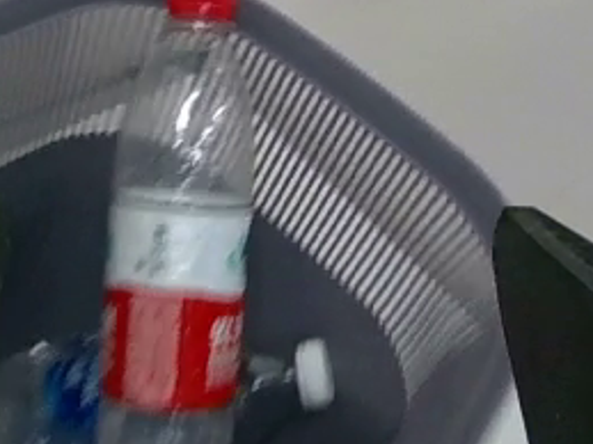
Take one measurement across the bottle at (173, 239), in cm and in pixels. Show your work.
True size ~ 6.0 cm
Edge pixels: (111, 235), (244, 244)
Size in the image = sqrt((244 - 111)**2 + (244 - 235)**2) = 133 px
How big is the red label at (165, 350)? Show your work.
True size ~ 6.1 cm
Edge pixels: (105, 347), (239, 354)
Size in the image = sqrt((239 - 105)**2 + (354 - 347)**2) = 134 px
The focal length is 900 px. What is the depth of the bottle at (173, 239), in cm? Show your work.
Distance = focal length * true size / size in the image = 900 * 6.0 / 133 = 40.6 cm
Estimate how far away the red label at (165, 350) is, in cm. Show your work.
Distance = focal length * true size / size in the image = 900 * 6.1 / 134 = 41.0 cm
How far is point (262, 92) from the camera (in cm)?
45.7
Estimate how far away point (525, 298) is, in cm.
13.3
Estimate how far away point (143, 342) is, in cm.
39.8
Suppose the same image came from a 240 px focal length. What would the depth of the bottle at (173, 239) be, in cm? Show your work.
Distance = focal length * true size / size in the image = 240 * 6.0 / 133 = 10.8 cm
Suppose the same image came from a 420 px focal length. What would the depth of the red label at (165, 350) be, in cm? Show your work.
Distance = focal length * true size / size in the image = 420 * 6.1 / 134 = 19.1 cm
